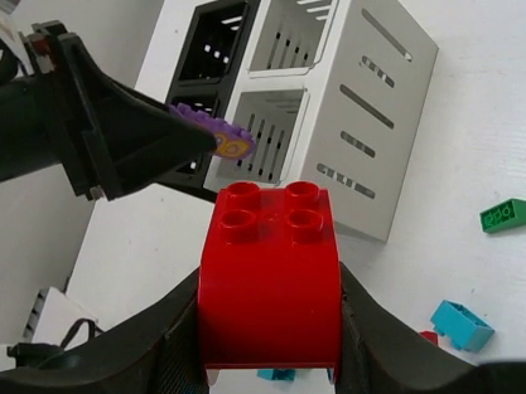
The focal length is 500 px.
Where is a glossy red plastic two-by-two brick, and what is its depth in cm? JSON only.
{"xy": [269, 281], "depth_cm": 11.0}
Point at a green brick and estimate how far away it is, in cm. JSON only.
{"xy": [511, 214], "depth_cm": 35.7}
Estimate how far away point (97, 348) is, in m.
0.082
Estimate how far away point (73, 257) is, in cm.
93.2
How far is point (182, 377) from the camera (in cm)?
9.5
